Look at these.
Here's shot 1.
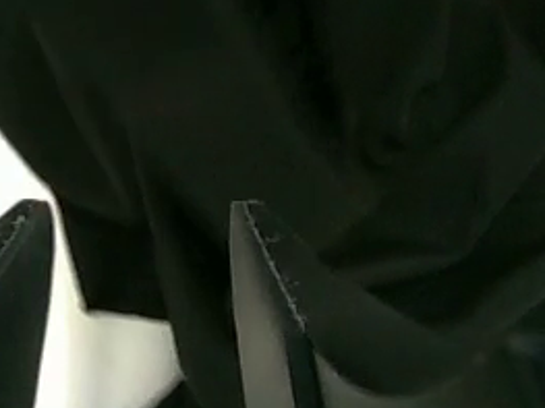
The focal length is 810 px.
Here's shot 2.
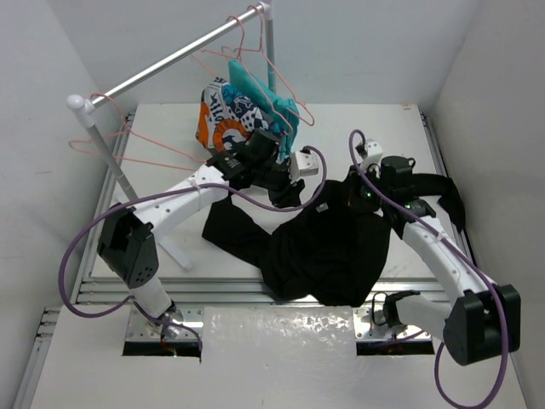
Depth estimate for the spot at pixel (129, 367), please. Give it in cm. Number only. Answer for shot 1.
33.3
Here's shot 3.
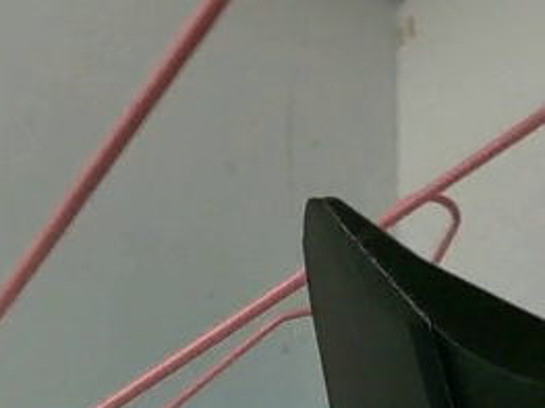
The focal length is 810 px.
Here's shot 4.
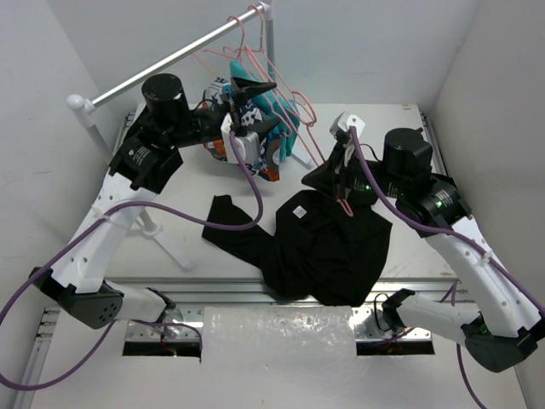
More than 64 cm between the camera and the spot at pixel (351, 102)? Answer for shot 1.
No.
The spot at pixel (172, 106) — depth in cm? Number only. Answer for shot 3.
79.0
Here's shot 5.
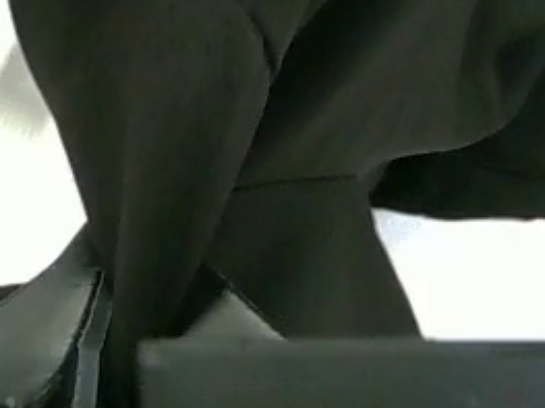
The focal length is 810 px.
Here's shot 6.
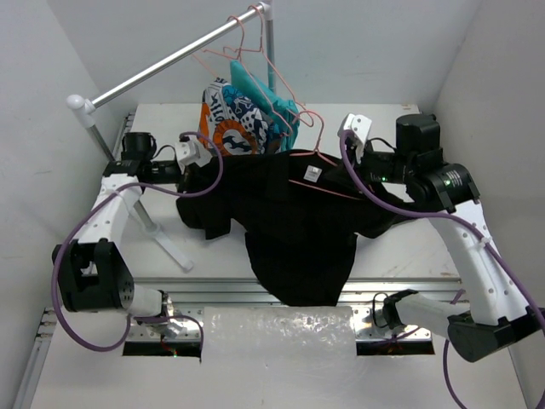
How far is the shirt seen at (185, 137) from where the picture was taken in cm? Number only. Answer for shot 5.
10.4
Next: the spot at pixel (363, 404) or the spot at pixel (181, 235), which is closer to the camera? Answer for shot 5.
spot at pixel (363, 404)
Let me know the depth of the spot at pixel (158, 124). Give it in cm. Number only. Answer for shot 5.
10.5
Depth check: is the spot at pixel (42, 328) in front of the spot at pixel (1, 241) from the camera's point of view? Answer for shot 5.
Yes.
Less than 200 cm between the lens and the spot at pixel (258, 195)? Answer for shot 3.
Yes.
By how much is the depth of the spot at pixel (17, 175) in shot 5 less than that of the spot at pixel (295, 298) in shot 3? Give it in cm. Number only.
45.7
